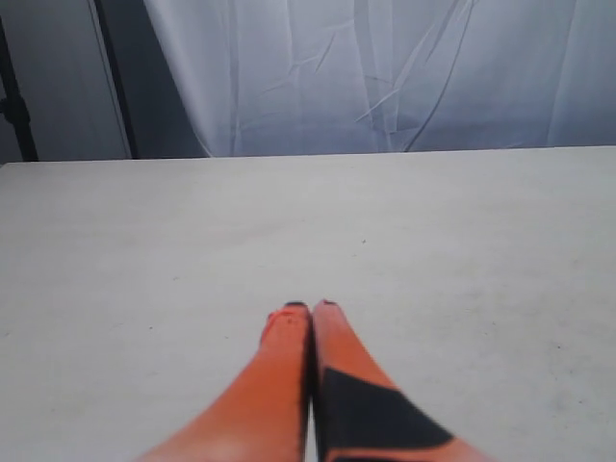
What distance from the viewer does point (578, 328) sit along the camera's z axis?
0.375m

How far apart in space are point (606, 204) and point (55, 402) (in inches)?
22.51

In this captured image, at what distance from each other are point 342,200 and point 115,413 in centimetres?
33.4

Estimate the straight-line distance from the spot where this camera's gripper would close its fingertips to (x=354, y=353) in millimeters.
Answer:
31

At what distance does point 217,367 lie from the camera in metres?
0.349

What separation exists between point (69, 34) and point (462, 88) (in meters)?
0.781

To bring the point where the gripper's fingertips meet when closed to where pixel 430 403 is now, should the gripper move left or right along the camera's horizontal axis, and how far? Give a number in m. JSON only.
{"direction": "right", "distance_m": 0.081}

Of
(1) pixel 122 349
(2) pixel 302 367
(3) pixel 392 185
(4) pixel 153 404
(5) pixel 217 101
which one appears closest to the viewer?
(2) pixel 302 367

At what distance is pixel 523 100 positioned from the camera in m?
0.741

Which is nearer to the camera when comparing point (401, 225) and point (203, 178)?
point (401, 225)

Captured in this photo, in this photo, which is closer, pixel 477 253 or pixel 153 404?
pixel 153 404

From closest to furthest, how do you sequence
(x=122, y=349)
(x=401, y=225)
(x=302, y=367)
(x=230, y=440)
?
(x=230, y=440)
(x=302, y=367)
(x=122, y=349)
(x=401, y=225)

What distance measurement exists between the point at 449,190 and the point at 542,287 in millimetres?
189

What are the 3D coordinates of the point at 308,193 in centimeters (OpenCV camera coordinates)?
(0.3, -1.9, 58.3)

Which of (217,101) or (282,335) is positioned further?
(217,101)

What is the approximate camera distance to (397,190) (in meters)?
0.585

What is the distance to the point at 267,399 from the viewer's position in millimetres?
74

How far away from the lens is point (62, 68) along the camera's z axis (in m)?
1.011

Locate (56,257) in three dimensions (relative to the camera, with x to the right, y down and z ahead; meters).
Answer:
(-0.249, 0.048, 0.477)

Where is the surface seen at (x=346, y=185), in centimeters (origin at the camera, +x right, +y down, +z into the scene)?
(5.2, -3.1, 60.1)

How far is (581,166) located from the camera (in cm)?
62.9

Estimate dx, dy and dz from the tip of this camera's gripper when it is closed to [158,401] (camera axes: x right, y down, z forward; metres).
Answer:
(-0.102, 0.099, 0.205)

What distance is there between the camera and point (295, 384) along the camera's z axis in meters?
0.080

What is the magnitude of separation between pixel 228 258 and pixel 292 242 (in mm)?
68

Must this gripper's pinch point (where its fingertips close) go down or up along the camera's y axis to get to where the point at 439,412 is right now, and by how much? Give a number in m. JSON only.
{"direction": "down", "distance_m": 0.100}

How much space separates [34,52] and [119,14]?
0.200m

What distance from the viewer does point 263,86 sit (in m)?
0.728
